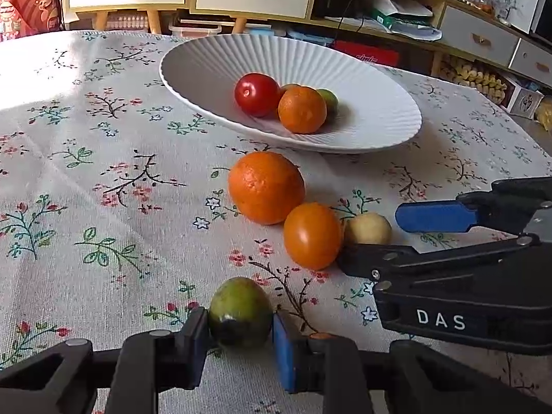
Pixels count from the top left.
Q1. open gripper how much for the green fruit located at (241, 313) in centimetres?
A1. 2.5

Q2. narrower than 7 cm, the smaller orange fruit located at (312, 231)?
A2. Yes

